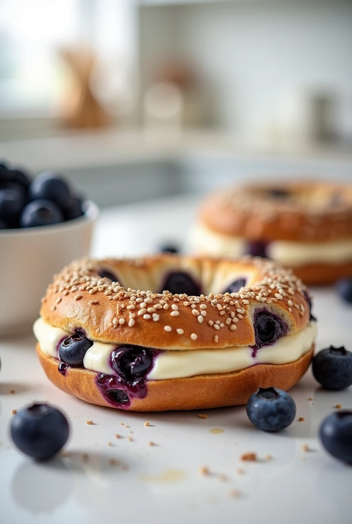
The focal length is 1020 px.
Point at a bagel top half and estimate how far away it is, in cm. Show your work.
Location: (172, 310)
Edge pixels: (42, 302), (308, 300)
Span in pixels = √((308 − 42)² + (302 − 300)²) = 266 px
Real span ≈ 9.8 cm
Depth = focal length × real span / span in pixels = 1020 × 9.8 / 266 = 37.6 cm
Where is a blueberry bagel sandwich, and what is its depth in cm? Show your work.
Location: (174, 331)
Edge pixels: (36, 335), (314, 327)
Span in pixels = √((314 − 36)² + (335 − 327)²) = 278 px
Real span ≈ 10.0 cm
Depth = focal length × real span / span in pixels = 1020 × 10.0 / 278 = 36.7 cm
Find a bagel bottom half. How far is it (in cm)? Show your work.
Location: (185, 388)
Edge pixels: (58, 386), (299, 379)
Span in pixels = √((299 − 58)² + (386 − 379)²) = 241 px
Real span ≈ 8.5 cm
Depth = focal length × real span / span in pixels = 1020 × 8.5 / 241 = 36.0 cm
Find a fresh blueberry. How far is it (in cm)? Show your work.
Location: (40, 431)
Edge pixels: (11, 423), (67, 438)
Span in pixels = √((67 − 11)² + (438 − 423)²) = 58 px
Real span ≈ 1.8 cm
Depth = focal length × real span / span in pixels = 1020 × 1.8 / 58 = 31.7 cm
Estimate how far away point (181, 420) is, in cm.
35.8
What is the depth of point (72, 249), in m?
0.452
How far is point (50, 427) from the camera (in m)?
0.325
